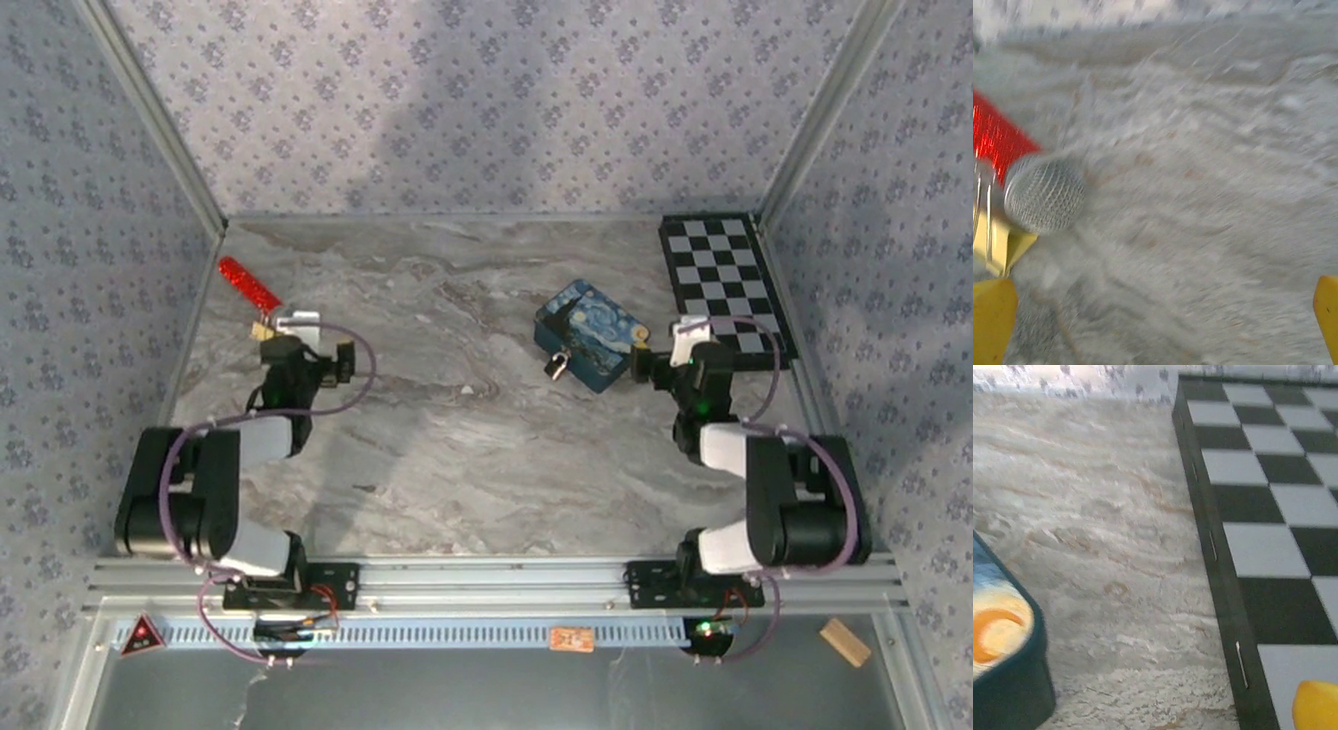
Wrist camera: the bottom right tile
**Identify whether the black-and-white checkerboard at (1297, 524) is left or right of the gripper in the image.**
right

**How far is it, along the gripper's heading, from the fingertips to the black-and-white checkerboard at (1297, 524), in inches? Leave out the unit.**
5.1

